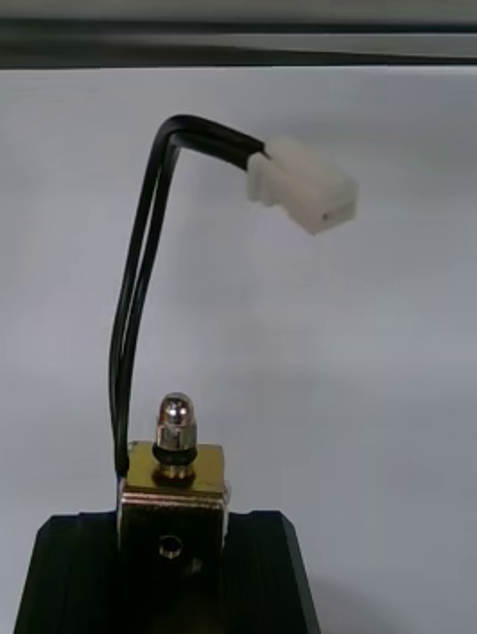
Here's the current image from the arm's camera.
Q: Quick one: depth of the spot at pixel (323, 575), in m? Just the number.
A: 0.163
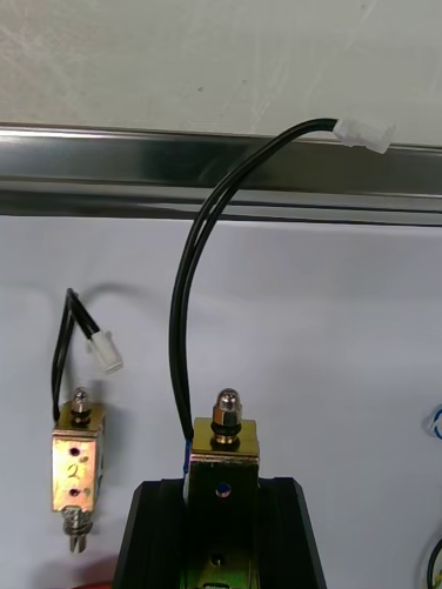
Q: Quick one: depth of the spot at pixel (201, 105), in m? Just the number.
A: 0.127
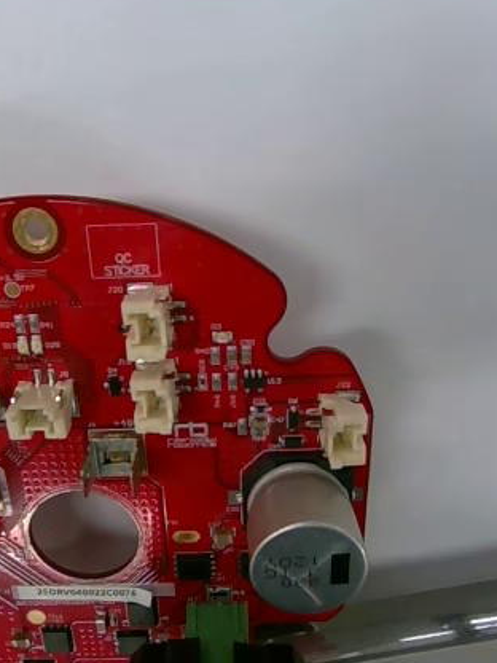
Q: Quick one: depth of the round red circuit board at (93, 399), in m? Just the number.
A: 0.091
